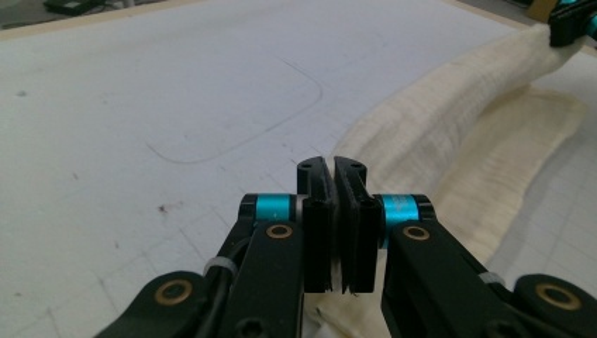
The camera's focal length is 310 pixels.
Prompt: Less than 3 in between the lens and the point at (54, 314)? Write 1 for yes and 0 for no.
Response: 0

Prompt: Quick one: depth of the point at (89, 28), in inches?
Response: around 11.6 in

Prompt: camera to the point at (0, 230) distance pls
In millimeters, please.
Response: around 148 mm

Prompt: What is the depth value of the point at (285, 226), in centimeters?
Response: around 7.2 cm

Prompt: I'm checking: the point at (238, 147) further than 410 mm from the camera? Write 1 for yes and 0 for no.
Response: 0

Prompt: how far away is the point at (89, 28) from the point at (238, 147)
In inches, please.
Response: around 8.8 in

